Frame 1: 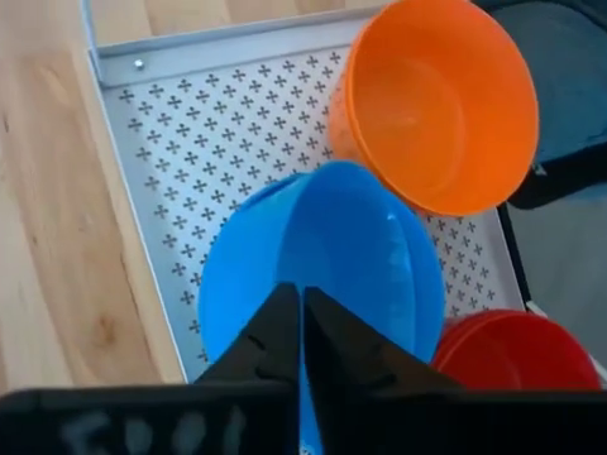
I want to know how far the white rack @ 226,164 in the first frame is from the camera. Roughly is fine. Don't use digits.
Twenty-three centimetres.

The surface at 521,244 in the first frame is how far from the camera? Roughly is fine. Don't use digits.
Thirty centimetres.

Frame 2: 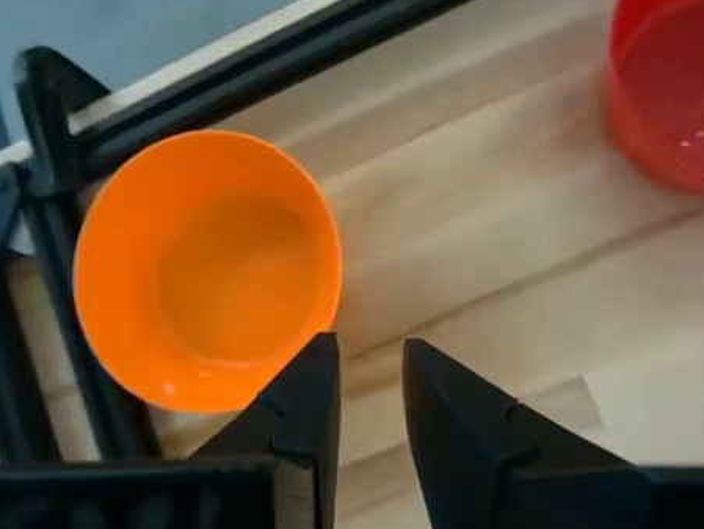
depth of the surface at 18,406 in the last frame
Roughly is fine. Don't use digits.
Twenty-five centimetres.

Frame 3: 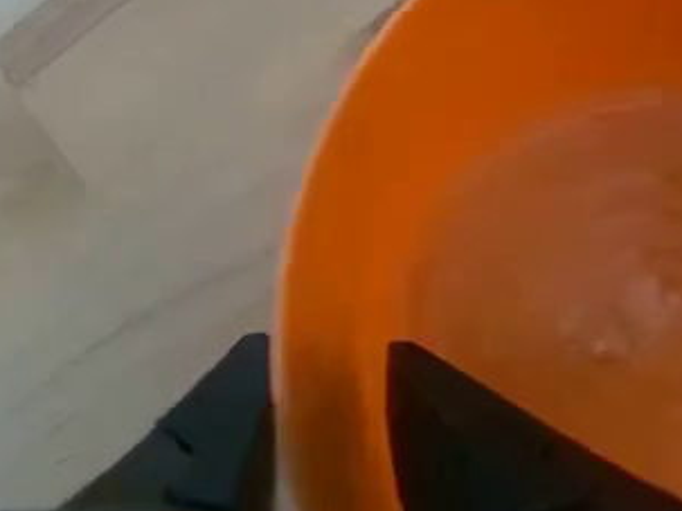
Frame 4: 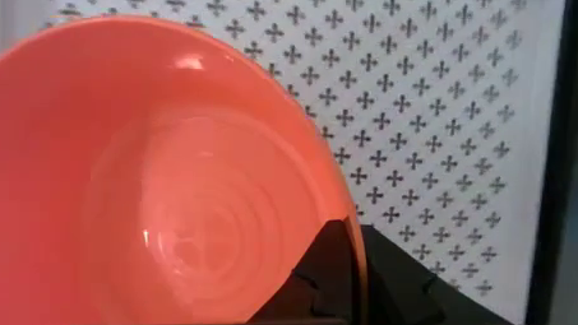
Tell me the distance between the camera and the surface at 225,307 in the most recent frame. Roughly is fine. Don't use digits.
Thirteen centimetres.

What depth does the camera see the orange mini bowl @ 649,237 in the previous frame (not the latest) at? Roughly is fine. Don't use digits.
Thirteen centimetres.

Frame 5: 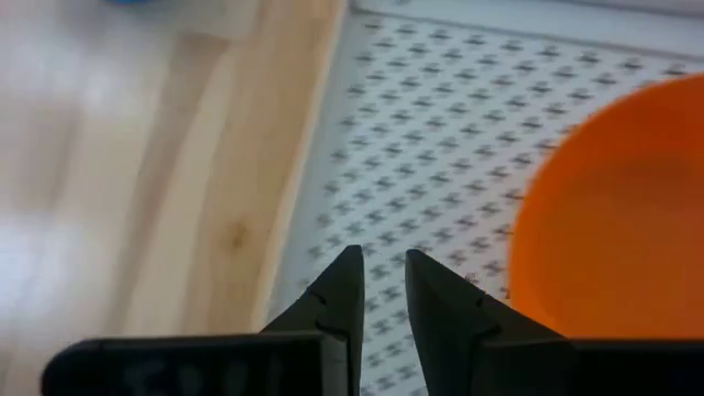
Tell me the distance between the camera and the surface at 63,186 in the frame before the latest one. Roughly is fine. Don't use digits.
Thirteen centimetres.

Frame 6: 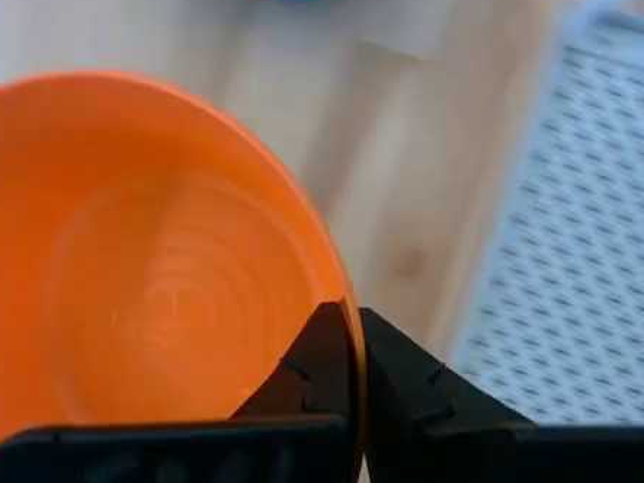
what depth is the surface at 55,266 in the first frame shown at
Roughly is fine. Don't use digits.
Nineteen centimetres.

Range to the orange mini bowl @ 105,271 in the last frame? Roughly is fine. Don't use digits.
Thirteen centimetres.

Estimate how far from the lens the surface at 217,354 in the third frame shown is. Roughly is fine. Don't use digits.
Thirteen centimetres.

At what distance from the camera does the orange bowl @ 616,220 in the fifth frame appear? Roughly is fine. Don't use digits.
Fifteen centimetres.

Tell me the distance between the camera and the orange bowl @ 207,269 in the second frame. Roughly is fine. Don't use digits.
Twenty-six centimetres.

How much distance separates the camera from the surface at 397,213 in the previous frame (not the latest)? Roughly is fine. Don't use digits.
Seventeen centimetres.

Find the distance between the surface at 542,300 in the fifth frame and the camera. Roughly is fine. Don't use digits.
Fifteen centimetres.

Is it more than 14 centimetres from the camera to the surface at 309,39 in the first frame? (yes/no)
Yes.

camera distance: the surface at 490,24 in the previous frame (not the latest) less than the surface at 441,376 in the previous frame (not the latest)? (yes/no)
No.

